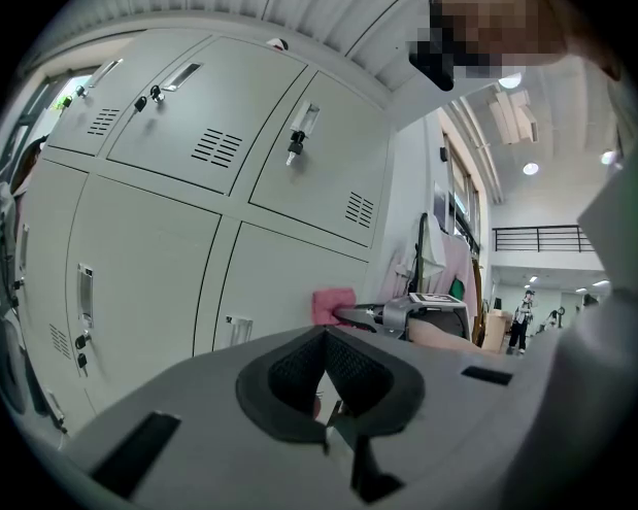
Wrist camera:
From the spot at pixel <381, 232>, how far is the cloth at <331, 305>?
around 20.9 centimetres
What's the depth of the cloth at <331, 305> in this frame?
around 26.0 centimetres
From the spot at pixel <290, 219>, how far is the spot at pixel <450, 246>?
around 97.3 centimetres
